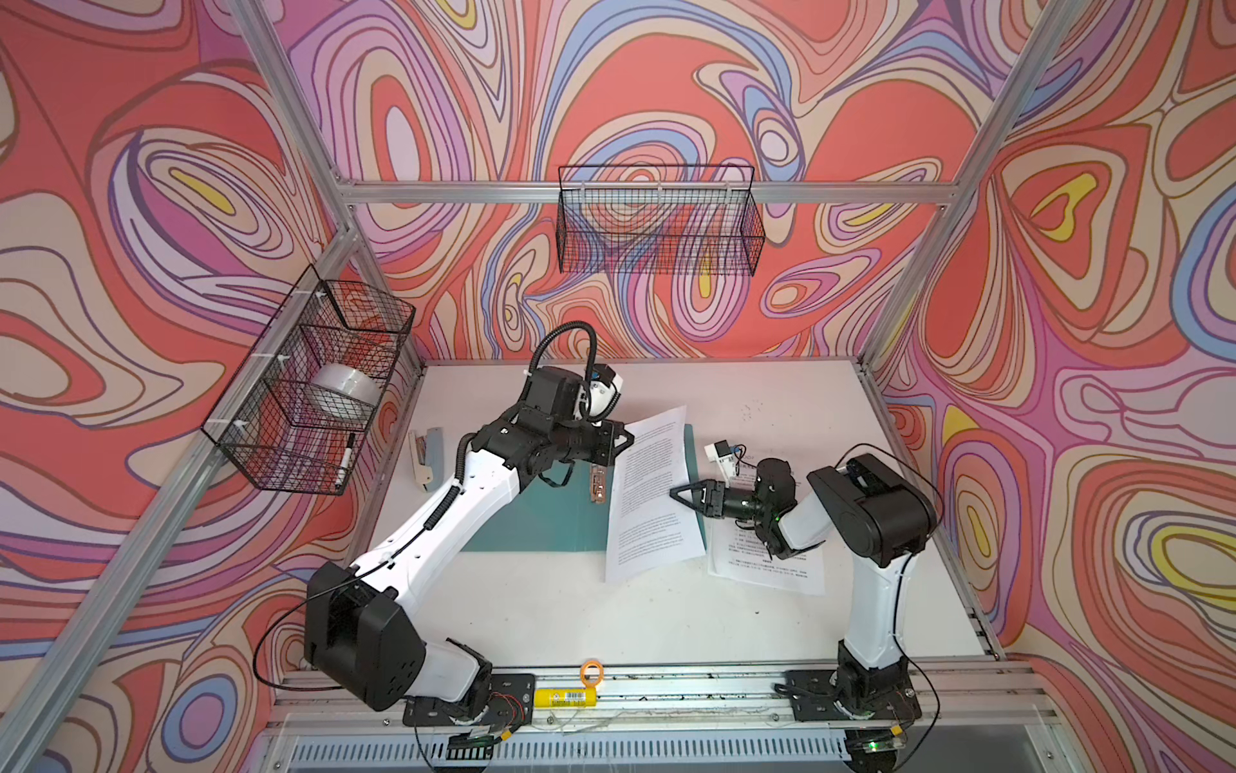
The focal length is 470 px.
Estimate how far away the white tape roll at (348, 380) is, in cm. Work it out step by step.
Physical size ≈ 11.8 cm
Edge pixels: (313, 367), (382, 393)
Apparent size = sqrt((382 - 313)^2 + (393 - 367)^2) = 74 px
Distance from the camera = focal length * physical size / apparent size = 470 * 11.8 / 74 = 74.9 cm
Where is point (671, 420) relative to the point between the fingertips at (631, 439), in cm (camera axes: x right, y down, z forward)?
7.7, -2.8, 10.8
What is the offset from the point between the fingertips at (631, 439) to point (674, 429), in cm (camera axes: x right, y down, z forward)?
8.4, -1.2, 11.4
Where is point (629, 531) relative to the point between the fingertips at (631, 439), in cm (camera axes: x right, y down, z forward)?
-0.2, 17.1, 7.3
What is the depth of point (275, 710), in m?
0.74
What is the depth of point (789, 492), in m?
0.79
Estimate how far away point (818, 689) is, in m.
0.75
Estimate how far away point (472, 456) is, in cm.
53.6
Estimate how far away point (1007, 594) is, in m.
0.83
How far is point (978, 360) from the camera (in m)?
0.89
